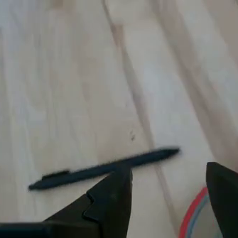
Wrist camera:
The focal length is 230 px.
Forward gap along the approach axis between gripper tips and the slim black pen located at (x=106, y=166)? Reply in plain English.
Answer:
Roughly 8 cm.
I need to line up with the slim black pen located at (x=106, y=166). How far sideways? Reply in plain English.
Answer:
That's 4 cm left.
